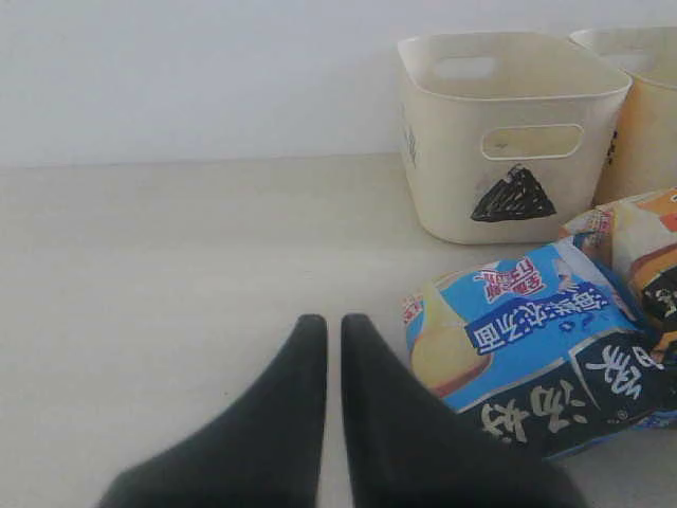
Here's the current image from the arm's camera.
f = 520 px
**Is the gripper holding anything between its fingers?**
No, it is not.

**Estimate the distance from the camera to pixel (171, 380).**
It's roughly 359 millimetres from the lens.

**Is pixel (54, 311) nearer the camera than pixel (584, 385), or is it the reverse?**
Should be pixel (584, 385).

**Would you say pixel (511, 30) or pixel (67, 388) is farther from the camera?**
Pixel (511, 30) is the more distant one.

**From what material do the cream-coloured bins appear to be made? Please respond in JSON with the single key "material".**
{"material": "plastic"}

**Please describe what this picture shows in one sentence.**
The picture shows a pale surface with colourful packages bearing Chinese characters and cream-coloured bins on the right, while two dark gripper fingers extend into view from the bottom.

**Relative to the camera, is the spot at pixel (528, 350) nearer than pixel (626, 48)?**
yes

